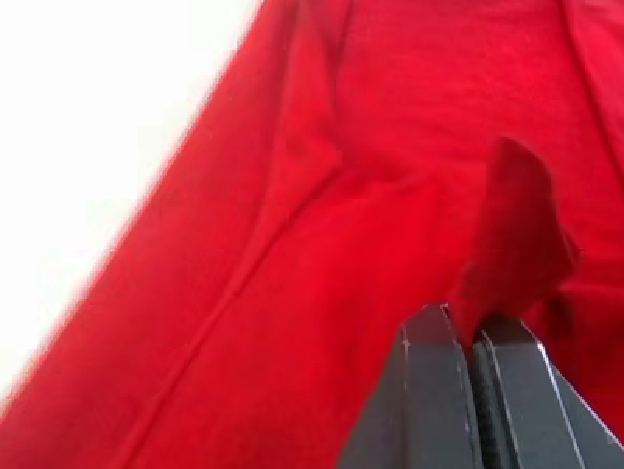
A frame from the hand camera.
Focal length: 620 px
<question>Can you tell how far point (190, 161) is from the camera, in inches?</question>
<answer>approximately 8.7 in</answer>
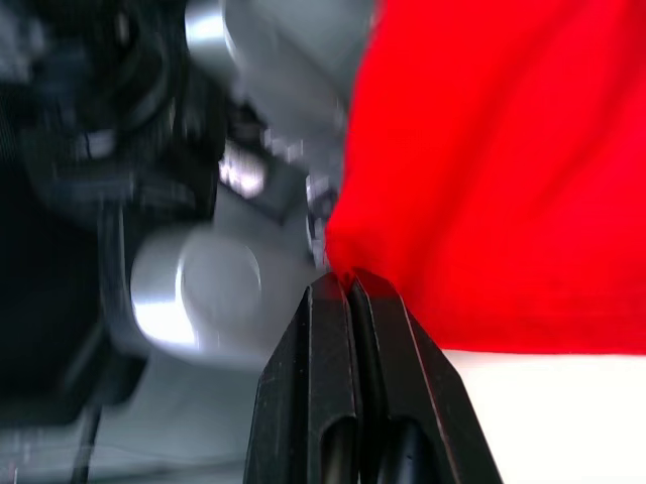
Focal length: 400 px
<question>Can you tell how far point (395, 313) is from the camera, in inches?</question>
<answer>approximately 2.8 in</answer>
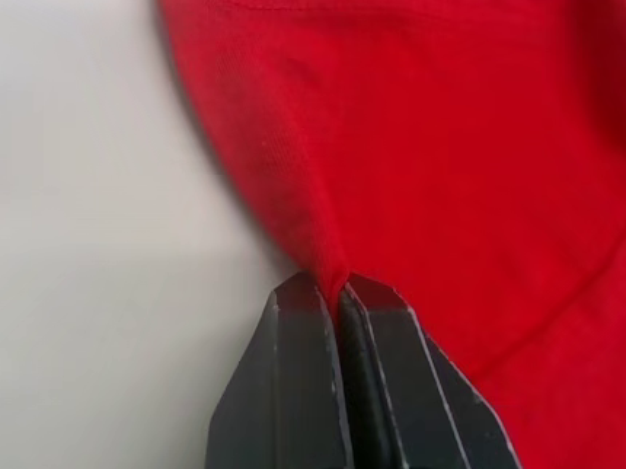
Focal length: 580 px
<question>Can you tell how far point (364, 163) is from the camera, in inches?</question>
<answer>approximately 4.4 in</answer>
